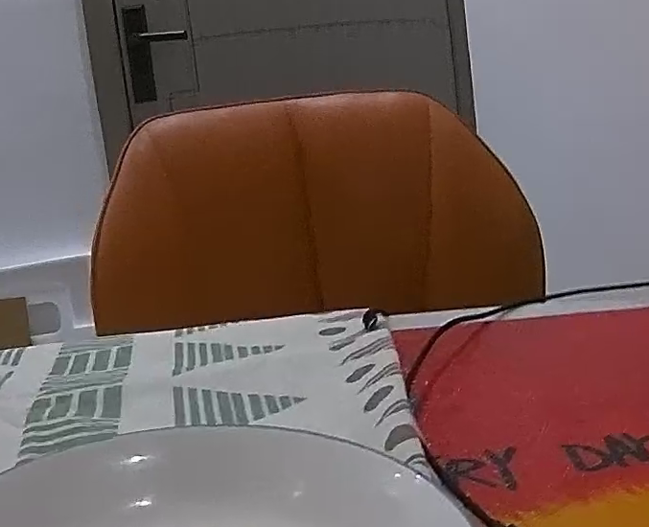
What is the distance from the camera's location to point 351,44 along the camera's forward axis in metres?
1.636

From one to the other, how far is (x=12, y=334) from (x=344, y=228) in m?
1.158

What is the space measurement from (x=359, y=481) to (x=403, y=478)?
18 mm

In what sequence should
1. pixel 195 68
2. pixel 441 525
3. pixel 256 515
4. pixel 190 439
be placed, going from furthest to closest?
1. pixel 195 68
2. pixel 190 439
3. pixel 256 515
4. pixel 441 525

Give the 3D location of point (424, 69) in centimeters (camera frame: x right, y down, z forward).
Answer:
(24.6, -46.7, 167.0)

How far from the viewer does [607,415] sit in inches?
14.11

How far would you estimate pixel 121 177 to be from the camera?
717mm

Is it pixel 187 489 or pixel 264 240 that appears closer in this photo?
pixel 187 489

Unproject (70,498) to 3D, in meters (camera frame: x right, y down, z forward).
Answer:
(-0.098, 0.091, 0.256)

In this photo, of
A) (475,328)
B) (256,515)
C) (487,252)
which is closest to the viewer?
(256,515)

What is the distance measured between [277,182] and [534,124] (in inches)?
31.31

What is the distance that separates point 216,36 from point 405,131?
0.945 meters

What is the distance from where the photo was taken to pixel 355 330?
47.9cm

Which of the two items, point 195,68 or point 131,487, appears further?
point 195,68

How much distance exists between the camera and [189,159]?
0.739 meters

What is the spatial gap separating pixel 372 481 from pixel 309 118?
61.3cm

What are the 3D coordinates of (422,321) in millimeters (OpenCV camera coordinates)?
(70, 40, 509)

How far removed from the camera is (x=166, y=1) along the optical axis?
1.557 m

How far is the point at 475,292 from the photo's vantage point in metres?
0.753

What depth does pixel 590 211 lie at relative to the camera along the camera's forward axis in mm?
1215

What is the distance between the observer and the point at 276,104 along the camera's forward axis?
2.694 ft

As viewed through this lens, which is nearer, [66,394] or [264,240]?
[66,394]

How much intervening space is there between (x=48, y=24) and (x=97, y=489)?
1524 mm
